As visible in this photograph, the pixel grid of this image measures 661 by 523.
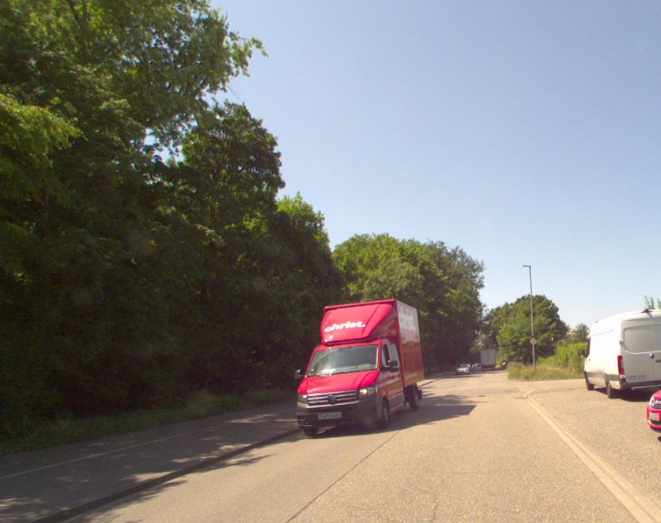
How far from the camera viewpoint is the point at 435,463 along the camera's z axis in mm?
7794

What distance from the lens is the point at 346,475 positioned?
7477 millimetres

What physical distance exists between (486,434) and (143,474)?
5948 mm

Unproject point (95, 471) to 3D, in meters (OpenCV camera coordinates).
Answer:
(-3.69, 3.42, 10.08)

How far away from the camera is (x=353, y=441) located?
37.0 feet

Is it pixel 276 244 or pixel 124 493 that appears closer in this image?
pixel 124 493

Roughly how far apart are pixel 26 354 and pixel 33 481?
214 inches

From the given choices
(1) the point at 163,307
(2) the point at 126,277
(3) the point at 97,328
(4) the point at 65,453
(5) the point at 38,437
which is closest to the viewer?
(4) the point at 65,453

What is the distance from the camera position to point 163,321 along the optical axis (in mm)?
19574

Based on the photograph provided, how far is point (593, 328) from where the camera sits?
18.9 metres

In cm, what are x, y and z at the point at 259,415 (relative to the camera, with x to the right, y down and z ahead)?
(-227, 511, 1970)

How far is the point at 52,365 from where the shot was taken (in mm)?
16381

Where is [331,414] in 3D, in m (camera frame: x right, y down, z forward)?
(0.06, 3.47, 13.11)

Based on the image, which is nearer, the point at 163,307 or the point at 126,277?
the point at 126,277

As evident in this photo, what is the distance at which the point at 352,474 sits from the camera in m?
7.54

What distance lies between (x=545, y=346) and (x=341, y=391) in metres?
49.4

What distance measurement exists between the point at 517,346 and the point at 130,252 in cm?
4762

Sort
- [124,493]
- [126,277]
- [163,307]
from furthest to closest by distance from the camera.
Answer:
[163,307], [126,277], [124,493]

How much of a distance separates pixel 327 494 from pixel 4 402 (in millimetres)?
9255

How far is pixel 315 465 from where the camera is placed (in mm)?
8794

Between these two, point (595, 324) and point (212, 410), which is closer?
point (595, 324)

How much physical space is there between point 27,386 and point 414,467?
33.1 ft

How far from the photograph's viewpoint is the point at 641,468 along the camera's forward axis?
6.18 metres
